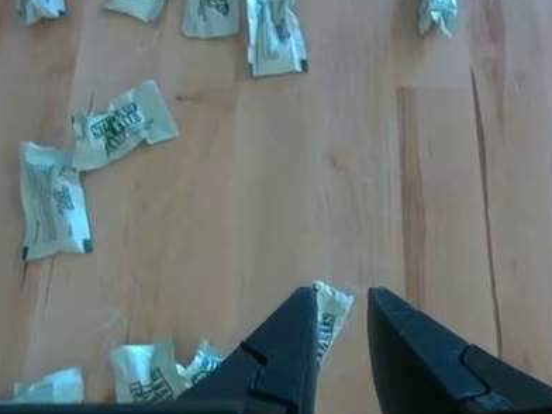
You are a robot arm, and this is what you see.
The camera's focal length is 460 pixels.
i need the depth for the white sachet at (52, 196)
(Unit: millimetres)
221 mm
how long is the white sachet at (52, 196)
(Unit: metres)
0.053 m
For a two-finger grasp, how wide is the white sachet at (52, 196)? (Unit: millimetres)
30 mm
